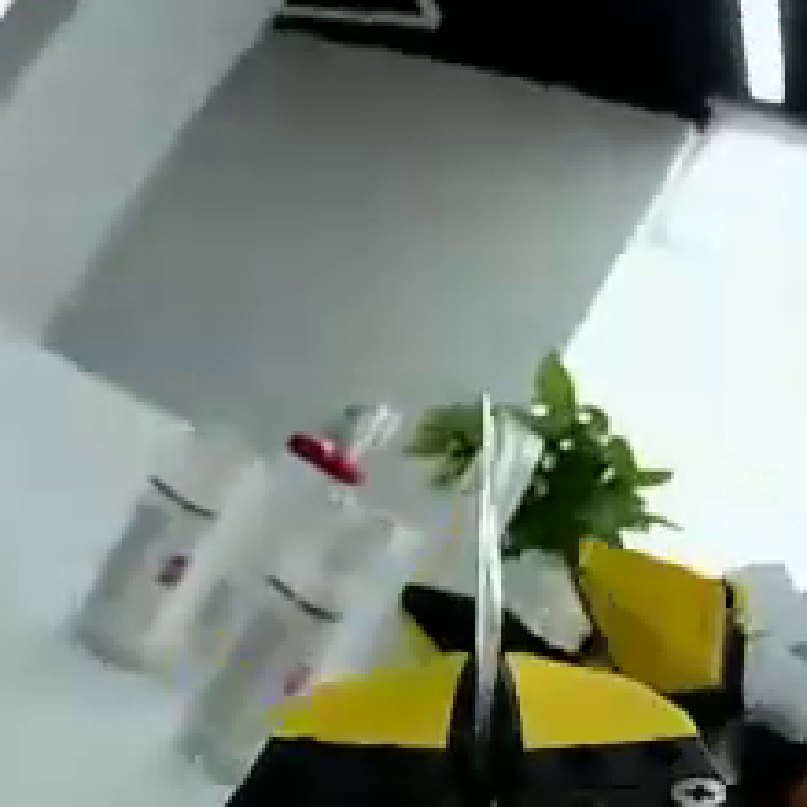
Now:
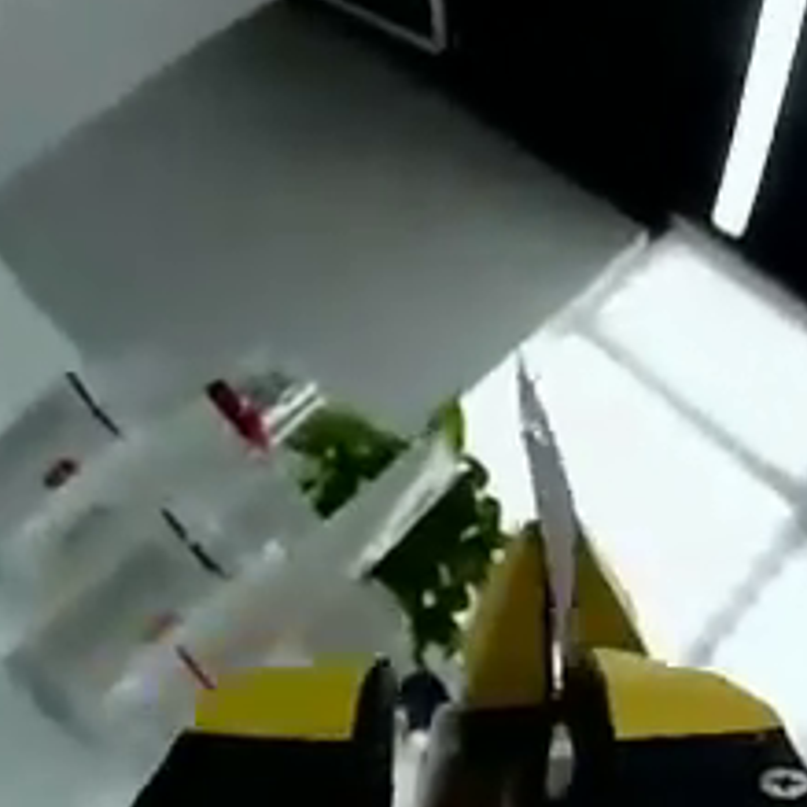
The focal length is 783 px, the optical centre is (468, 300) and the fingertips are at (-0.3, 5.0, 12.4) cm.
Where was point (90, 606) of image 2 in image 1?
[230, 674]
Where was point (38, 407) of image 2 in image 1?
[139, 515]
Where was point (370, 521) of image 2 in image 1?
[465, 524]
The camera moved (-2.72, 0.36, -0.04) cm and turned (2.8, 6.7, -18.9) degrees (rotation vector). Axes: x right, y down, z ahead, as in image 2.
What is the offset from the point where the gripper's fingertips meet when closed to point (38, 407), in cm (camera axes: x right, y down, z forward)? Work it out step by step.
In image 1: (139, 515)
Lens distortion: too large to triangulate
Estimated depth ≈ 28.3 cm
Right of the camera ≈ -17.5 cm
Down from the camera ≈ 4.4 cm
Offset = (right, down, depth) - fingertips = (-17.5, 4.4, 28.3) - (-0.3, 5.0, 12.4) = (-17.2, -0.6, 15.9) cm
If I closed now, would that point be between the fingertips? no
